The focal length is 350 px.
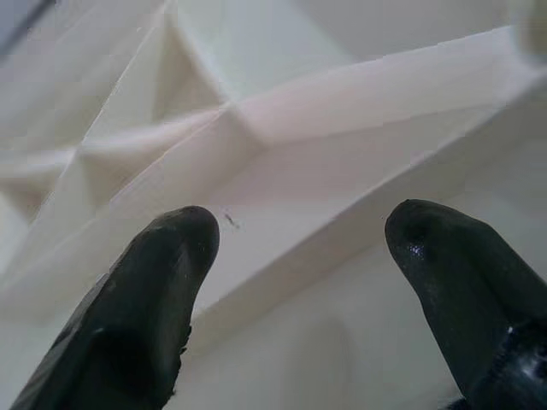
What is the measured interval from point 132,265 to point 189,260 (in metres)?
0.017

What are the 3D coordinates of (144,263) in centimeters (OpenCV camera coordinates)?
(-2.5, 1.1, 6.5)

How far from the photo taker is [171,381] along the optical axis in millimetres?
70

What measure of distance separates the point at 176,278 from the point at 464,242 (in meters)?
0.059

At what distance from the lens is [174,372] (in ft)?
0.234

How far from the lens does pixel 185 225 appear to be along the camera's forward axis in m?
0.083

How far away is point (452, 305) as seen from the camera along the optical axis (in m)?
0.071

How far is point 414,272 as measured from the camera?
88 millimetres

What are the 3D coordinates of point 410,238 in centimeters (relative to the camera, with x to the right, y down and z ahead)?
(3.5, 0.8, 8.9)

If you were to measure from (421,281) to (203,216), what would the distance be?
0.059 m

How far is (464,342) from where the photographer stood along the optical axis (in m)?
0.068

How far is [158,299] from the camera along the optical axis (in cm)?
6.2

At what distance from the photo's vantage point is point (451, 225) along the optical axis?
76 mm

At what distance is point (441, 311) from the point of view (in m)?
0.076

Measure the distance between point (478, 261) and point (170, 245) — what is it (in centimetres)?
6.2

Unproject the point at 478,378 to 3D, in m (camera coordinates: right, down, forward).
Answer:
(0.038, 0.032, 0.064)

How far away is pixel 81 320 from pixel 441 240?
74 mm
